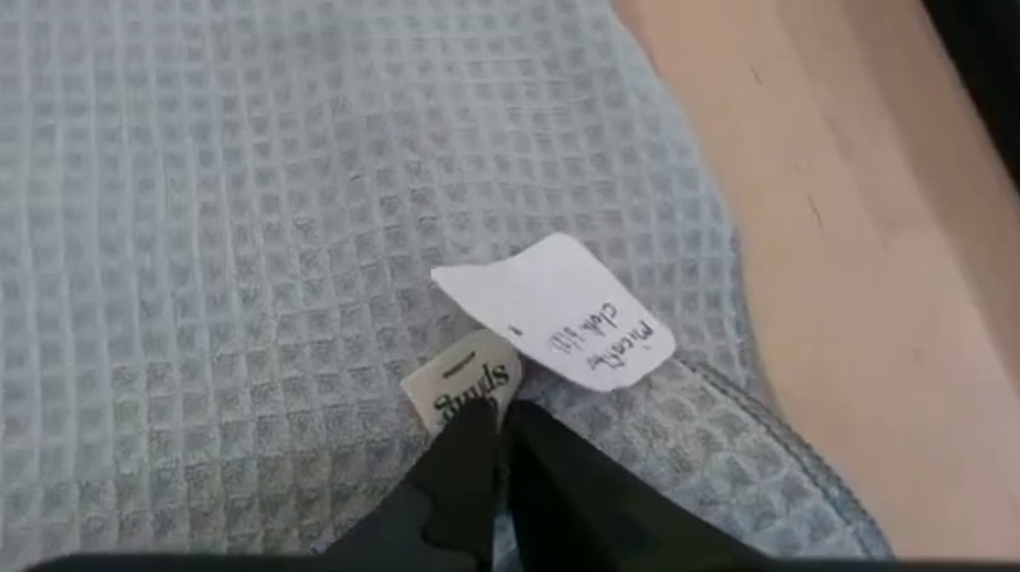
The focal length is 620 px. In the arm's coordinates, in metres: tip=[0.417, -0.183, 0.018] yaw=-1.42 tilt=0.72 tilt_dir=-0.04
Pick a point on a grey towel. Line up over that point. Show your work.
Grey towel: pixel (168, 281)
Where the gripper would land: (468, 455)
Error right in the image ≈ -0.063 m
Error up in the image ≈ 0.032 m
Image right, in the arm's axes = (cos(yaw), sin(yaw)) = (cos(-1.42), sin(-1.42)) = (0.150, -0.989)
Image up, in the arm's axes = (-sin(yaw), cos(yaw)) = (0.989, 0.150)
Move = error right · image right + error up · image up = -0.063 · (0.150, -0.989) + 0.032 · (0.989, 0.150) = (0.022, 0.067) m
Target = tip + move = (0.417, -0.183) + (0.022, 0.067) = (0.439, -0.116) m
Distance to move = √(0.022² + 0.067²) = 0.071 m
Lined up to begin with (within 0.02 m)? 0.071 ≥ 0.02, so no
